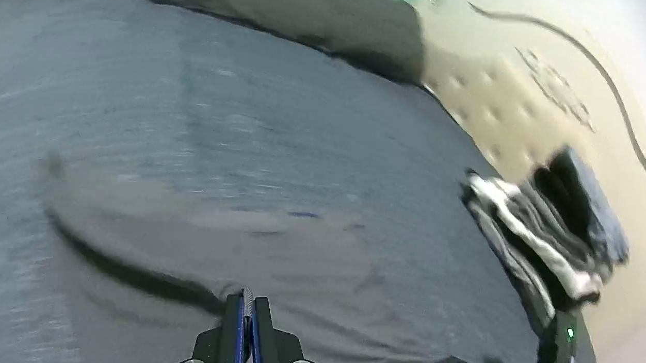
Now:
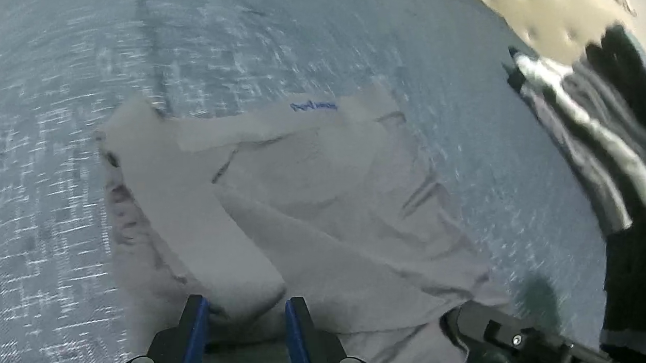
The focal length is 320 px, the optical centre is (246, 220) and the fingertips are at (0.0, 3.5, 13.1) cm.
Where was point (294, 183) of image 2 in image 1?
[286, 262]
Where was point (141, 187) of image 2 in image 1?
[182, 249]
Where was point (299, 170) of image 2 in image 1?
[290, 254]
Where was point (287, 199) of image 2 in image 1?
[280, 273]
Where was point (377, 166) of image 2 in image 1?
[340, 258]
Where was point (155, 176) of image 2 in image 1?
[198, 243]
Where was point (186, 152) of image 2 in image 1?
[217, 231]
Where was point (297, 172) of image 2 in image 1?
[289, 256]
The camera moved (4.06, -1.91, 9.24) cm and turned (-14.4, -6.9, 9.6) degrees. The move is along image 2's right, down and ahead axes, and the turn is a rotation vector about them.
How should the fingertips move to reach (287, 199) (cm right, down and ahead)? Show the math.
Same point in image 1: (280, 273)
Lens distortion: small
Corrected for the turn = (280, 273) rotated by (14.4, 6.9, -9.6) degrees = (321, 183)
Disparity in x = 321 - 287 = 34 px
Pixels from centre = 321 - 246 = 75 px
Depth = (focal length * move right - pixels from centre * move ahead) / disparity = (320 * 4.06 - 75 * 9.24) / 34 = (1299.2 - 693) / 34 = 606.2 / 34 = 17.8 cm
Right of the camera = (x - centre x) * depth / focal length = (287 - 246) * 17.8 / 320 = 2.3 cm
Down from the camera = (y - centre y) * depth / focal length = (199 - 220) * 17.8 / 320 = -1.2 cm
From the fingertips = (right, down, depth) - fingertips = (2.3, -1.2, 17.8) - (0.0, 3.5, 13.1) = (2.3, -4.7, 4.7) cm
Between the fingers? no
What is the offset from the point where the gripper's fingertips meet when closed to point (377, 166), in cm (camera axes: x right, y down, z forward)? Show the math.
Same point in image 1: (340, 258)
Lens distortion: small
Corrected for the turn = (340, 258) rotated by (14.4, 6.9, -9.6) degrees = (383, 157)
Disparity in y = 157 - 166 = -9 px, too small to triangulate
Depth ~ 20.8 cm
Right of the camera ~ 9.2 cm
Down from the camera ~ -3.8 cm
From the fingertips = (right, down, depth) - fingertips = (9.2, -3.8, 20.8) - (0.0, 3.5, 13.1) = (9.2, -7.3, 7.7) cm
Between the fingers? no
